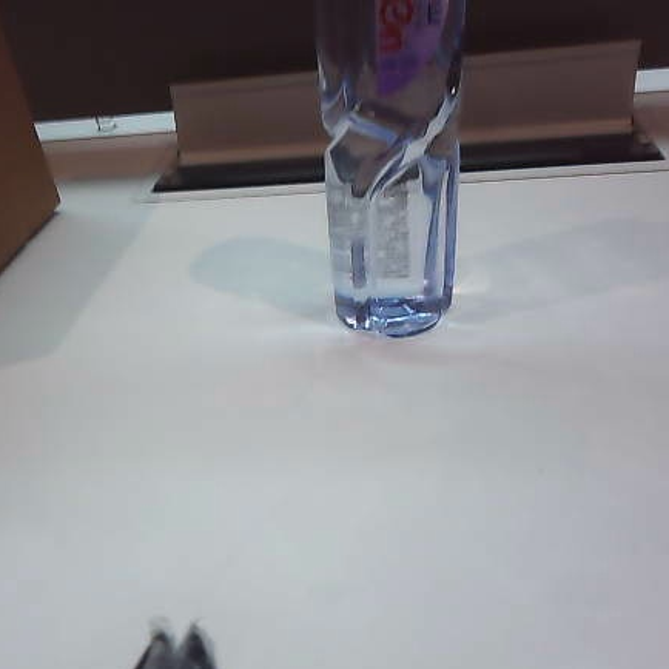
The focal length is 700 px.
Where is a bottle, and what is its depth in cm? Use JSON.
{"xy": [387, 53], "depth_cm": 27.7}
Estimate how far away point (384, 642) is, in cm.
22.8
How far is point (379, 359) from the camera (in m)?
0.346
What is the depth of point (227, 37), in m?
0.589
